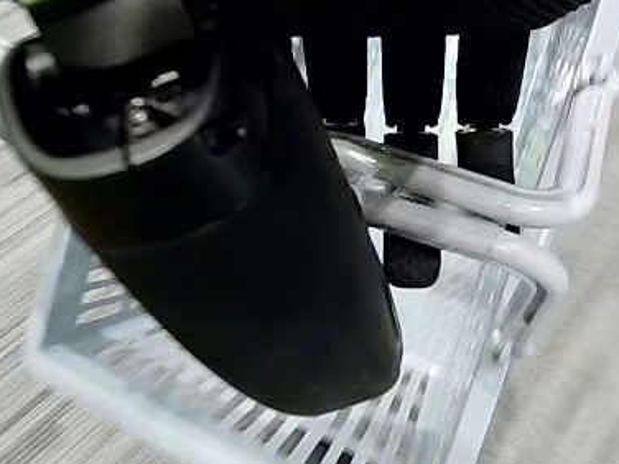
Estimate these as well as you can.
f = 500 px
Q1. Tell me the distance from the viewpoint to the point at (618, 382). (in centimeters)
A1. 53.1 cm

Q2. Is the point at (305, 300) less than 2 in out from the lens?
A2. no

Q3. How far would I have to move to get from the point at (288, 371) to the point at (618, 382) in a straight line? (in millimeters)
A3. 590 mm

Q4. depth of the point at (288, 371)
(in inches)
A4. 3.1 in

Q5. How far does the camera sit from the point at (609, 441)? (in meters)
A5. 0.508 m

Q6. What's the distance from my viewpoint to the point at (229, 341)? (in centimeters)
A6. 7.3 cm

